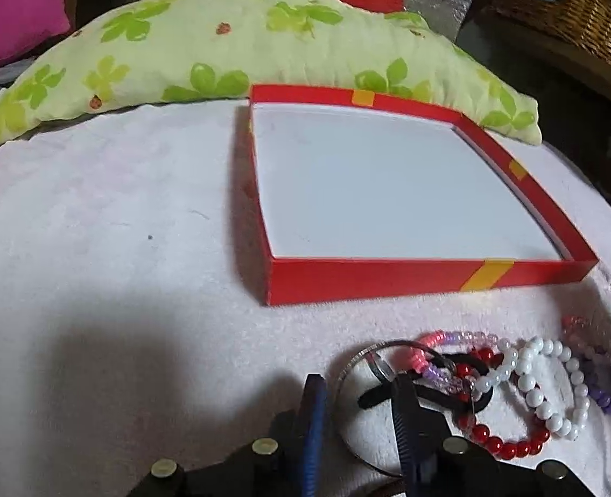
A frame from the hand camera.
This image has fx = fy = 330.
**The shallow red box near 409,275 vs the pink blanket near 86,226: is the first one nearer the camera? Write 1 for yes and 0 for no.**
1

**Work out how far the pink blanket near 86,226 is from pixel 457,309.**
About 9.7 inches.

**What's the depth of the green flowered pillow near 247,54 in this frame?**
About 13.4 inches.

